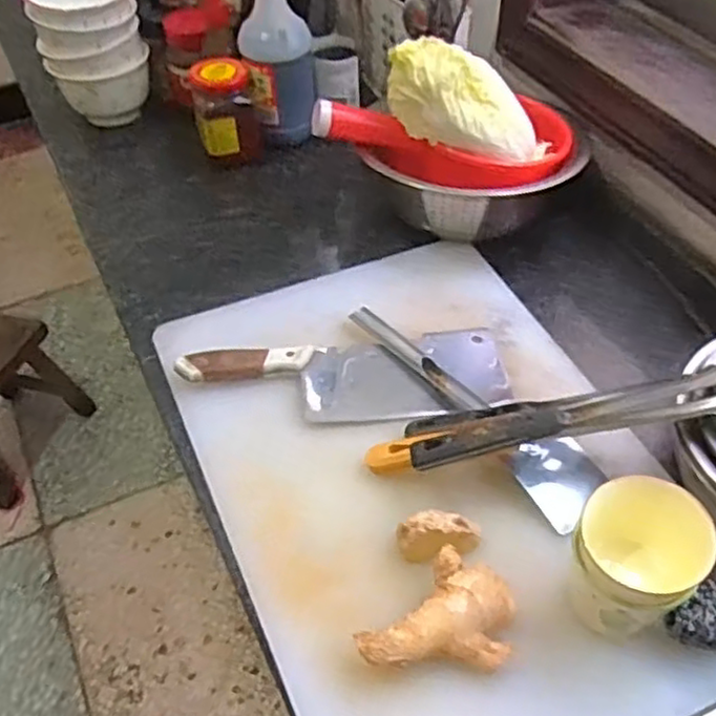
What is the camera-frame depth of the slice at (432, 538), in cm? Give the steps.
Edge pixels: (397, 546), (477, 526)
Real size across the line of sight ≈ 6.3 cm
Apparent size = √((477 − 397)² + (546 − 526)²) = 82 px
Focal length ≈ 740 px
Depth = focal length × real size ÷ apparent size = 740 × 6.3 ÷ 82 = 56.9 cm
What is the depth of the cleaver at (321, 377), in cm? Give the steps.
Edge pixels: (181, 379), (500, 355)
Real size across the line of sight ≈ 29.4 cm
Apparent size = √((500 − 181)² + (379 − 355)²) = 320 px
Depth = focal length × real size ÷ apparent size = 740 × 29.4 ÷ 320 = 68.0 cm
